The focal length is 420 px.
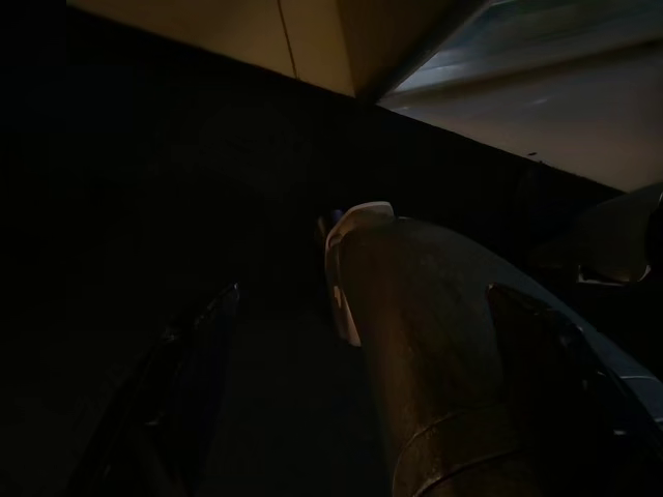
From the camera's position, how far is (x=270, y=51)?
23.76 inches

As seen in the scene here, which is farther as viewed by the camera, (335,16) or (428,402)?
(335,16)

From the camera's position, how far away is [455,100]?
62.6 centimetres

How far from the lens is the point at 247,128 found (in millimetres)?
612

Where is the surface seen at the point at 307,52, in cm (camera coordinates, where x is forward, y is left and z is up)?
(60.6, 4.0, 27.7)

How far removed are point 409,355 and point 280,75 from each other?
56.2 cm

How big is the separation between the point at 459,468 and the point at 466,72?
53.7cm

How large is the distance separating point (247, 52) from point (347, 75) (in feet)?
0.482

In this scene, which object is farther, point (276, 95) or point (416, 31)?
point (276, 95)

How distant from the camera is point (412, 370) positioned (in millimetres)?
127

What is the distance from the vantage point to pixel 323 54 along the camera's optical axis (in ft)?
1.991

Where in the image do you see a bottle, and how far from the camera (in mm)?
(435, 352), 127 mm

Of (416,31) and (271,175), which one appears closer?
(416,31)

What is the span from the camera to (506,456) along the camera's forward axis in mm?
97

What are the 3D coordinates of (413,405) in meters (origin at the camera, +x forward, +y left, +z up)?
(0.120, -0.022, -0.046)

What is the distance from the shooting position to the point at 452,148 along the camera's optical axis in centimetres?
62.6

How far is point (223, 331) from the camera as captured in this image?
10.1 centimetres
